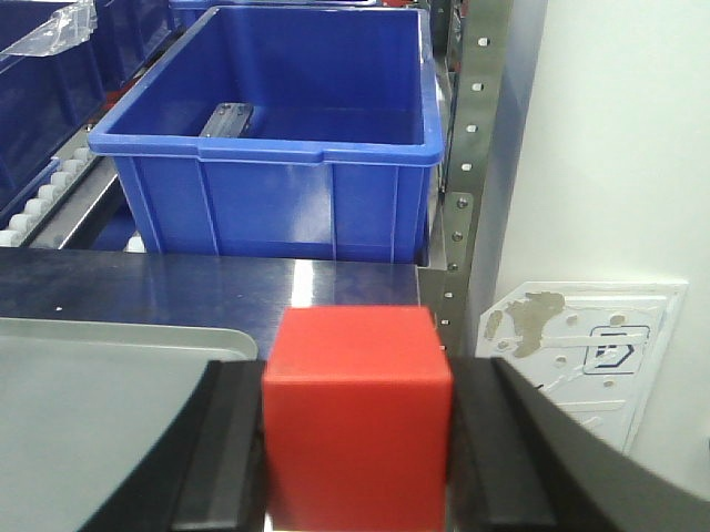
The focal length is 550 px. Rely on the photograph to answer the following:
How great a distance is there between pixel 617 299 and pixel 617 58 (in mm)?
365

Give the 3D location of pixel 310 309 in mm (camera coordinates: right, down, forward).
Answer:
(-9, 13, 116)

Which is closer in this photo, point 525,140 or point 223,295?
point 223,295

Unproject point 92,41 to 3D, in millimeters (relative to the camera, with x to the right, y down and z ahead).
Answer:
(-431, -342, 922)

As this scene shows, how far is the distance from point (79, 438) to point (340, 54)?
70.4cm

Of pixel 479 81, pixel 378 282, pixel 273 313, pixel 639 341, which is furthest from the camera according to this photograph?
pixel 639 341

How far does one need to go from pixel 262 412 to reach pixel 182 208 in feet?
1.731

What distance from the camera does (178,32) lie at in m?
1.269

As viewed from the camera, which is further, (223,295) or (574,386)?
(574,386)

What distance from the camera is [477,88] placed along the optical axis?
639 millimetres

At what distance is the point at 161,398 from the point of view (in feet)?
1.396

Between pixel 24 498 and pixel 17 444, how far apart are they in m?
0.048

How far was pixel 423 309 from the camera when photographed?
11.8cm

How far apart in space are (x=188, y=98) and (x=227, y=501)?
748 millimetres

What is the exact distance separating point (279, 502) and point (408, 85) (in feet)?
2.918

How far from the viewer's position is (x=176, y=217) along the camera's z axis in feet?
1.956

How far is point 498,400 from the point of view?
0.094m

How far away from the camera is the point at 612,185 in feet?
2.519

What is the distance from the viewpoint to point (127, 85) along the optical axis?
3.435 ft

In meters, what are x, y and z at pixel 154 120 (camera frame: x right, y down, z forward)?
(-0.233, -0.150, 0.652)

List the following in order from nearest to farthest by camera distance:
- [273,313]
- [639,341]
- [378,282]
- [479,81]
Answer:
[273,313] < [378,282] < [479,81] < [639,341]

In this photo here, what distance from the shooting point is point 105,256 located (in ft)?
1.984
